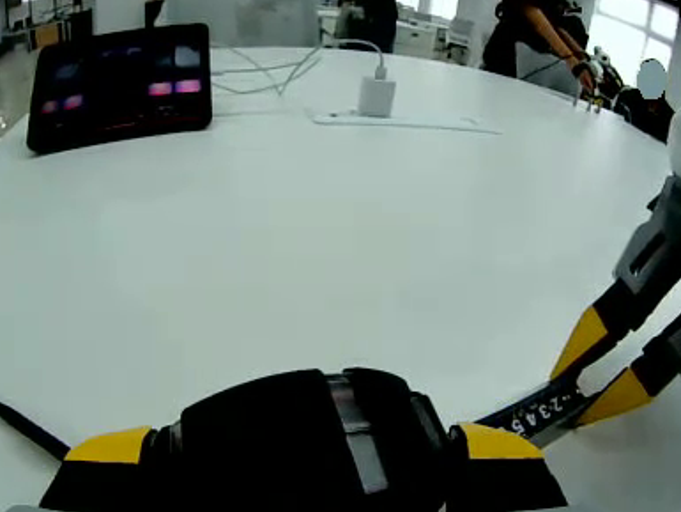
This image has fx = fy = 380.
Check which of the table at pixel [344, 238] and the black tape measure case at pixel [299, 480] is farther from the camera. the table
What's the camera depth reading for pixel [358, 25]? 90.5 in
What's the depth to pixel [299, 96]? 21.2 in
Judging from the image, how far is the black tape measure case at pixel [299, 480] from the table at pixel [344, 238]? 8.3 in
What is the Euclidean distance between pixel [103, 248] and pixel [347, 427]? 8.9 in
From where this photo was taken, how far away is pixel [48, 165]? 12.2 in
